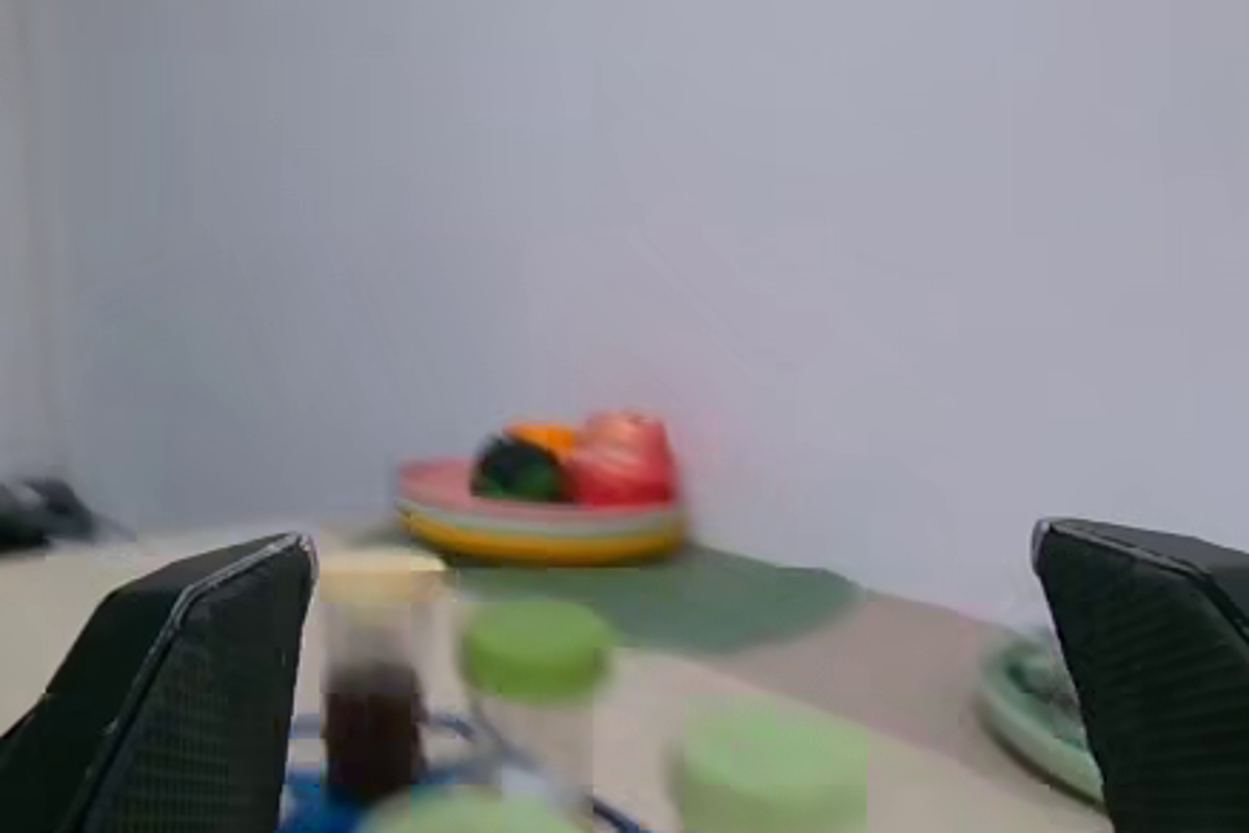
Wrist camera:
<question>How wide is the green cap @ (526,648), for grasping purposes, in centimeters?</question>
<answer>3.1 cm.</answer>
